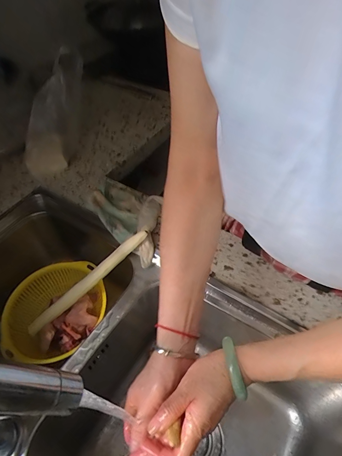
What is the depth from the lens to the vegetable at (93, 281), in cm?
57.7
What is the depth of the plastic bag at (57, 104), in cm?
64.6
